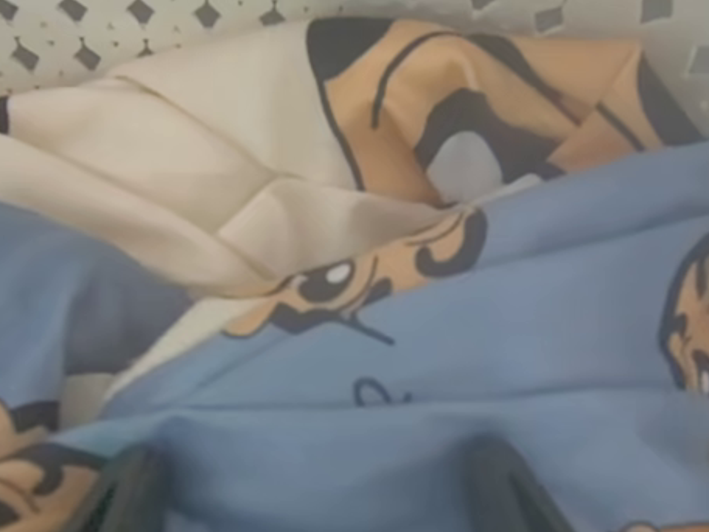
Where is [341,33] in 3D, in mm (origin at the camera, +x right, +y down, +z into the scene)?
(-2, -36, 124)

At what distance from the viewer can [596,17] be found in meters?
0.11

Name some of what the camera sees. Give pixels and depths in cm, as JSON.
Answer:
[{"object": "cream-white garment", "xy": [120, 162], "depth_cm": 13.2}]

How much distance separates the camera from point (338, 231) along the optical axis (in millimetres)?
121

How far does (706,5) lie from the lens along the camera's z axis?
103 mm

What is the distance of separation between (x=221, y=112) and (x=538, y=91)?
0.167 feet

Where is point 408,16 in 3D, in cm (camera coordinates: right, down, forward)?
(0.8, -3.9, 12.3)

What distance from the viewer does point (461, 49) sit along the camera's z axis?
119mm

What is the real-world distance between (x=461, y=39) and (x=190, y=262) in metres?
0.05

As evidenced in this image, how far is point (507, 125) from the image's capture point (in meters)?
0.12

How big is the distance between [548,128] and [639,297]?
0.03 m

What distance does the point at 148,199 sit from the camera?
128 mm

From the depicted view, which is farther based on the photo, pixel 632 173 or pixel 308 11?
pixel 308 11

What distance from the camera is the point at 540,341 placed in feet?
0.30

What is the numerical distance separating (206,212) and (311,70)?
2.9cm

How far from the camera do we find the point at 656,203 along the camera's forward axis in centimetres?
10.0
